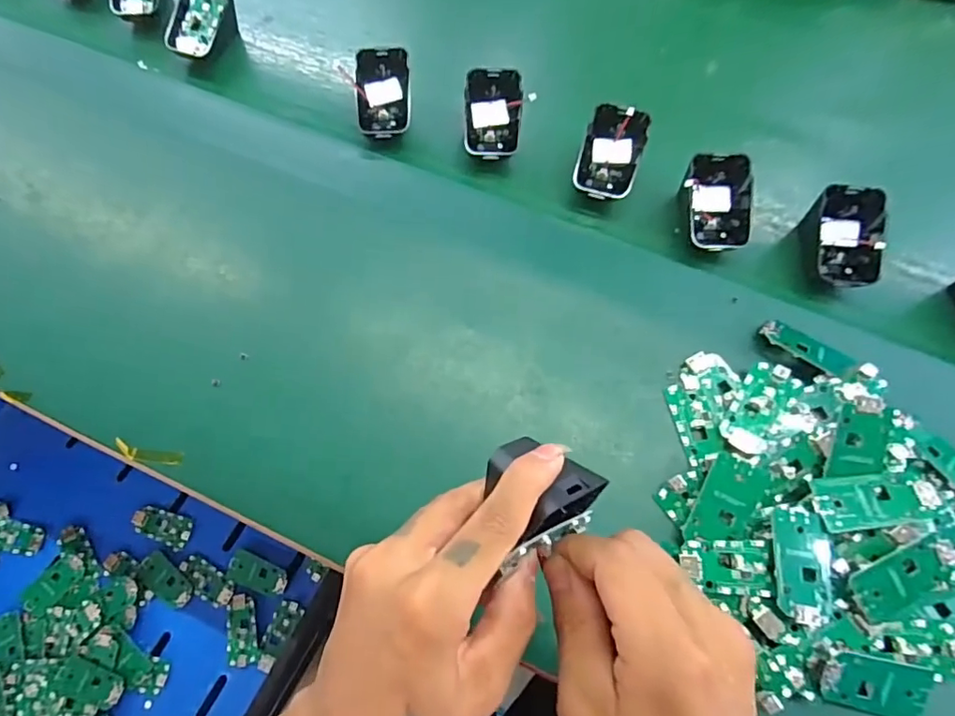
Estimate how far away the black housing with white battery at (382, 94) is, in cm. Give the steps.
Endpoints: (381, 48), (383, 140)
Real size ≈ 7.5 cm
Apparent size = sqrt((383 - 381)^2 + (140 - 48)^2) = 92 px
Focal length ≈ 540 px
Distance from the camera = focal length * real size / apparent size = 540 * 7.5 / 92 = 44.0 cm
